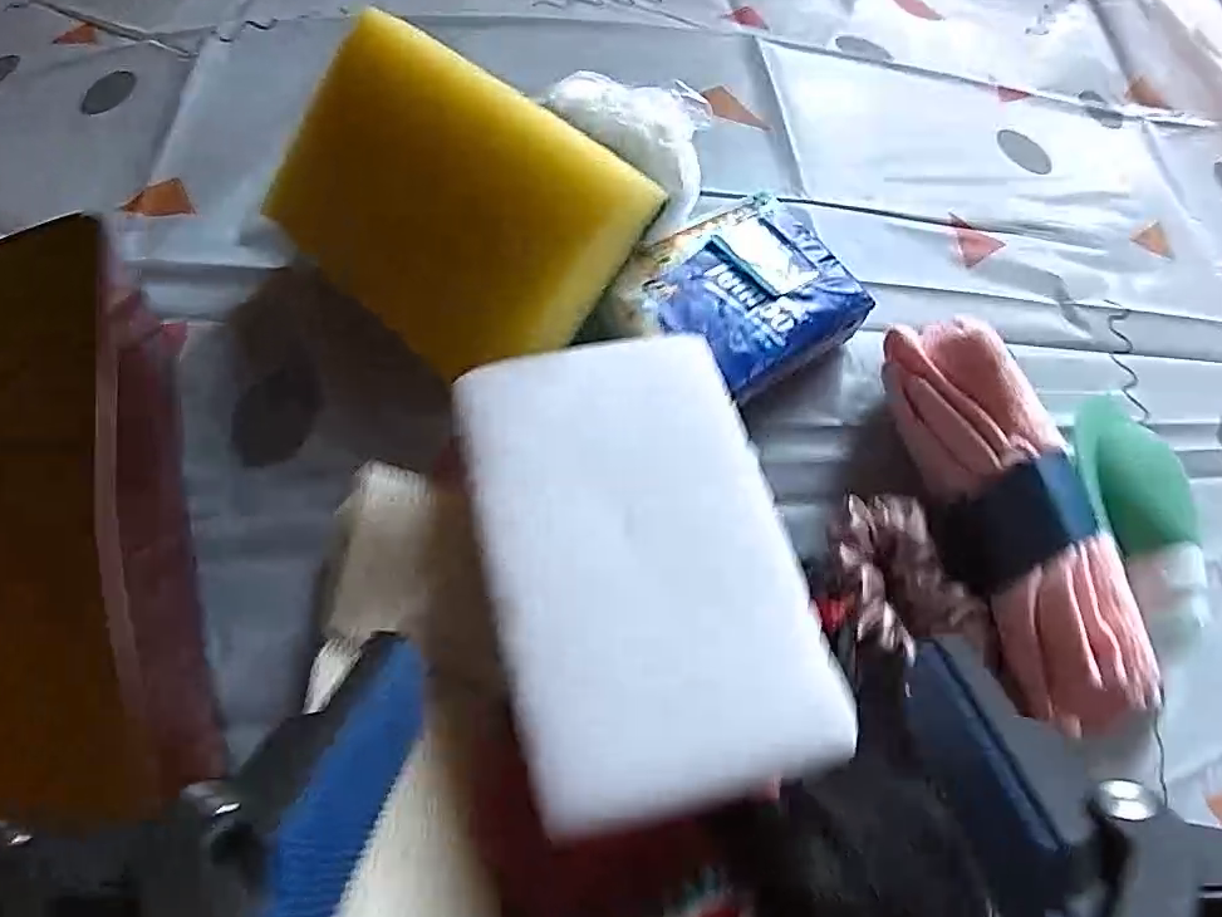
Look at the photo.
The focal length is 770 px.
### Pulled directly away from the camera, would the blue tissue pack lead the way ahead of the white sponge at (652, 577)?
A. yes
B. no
A

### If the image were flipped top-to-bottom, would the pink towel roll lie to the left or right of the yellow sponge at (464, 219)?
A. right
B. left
A

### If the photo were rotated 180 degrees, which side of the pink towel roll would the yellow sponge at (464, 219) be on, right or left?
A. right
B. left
A

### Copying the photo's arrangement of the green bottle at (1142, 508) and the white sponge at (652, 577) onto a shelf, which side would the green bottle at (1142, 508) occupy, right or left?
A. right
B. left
A

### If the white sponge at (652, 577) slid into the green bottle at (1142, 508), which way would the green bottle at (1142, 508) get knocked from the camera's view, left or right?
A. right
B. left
A

